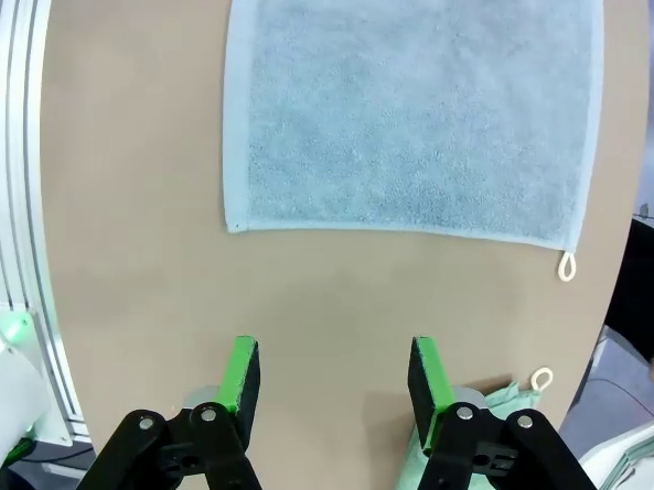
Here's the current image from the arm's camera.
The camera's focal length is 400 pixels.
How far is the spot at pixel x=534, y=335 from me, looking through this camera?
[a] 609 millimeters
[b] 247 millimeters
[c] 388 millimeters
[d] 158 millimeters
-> [c]
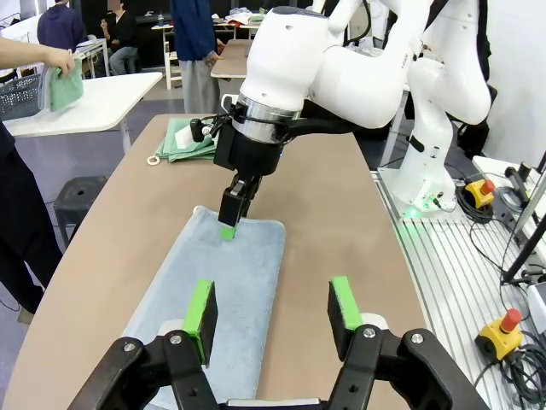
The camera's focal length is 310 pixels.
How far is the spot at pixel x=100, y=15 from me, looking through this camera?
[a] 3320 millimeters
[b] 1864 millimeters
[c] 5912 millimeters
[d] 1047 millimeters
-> [a]
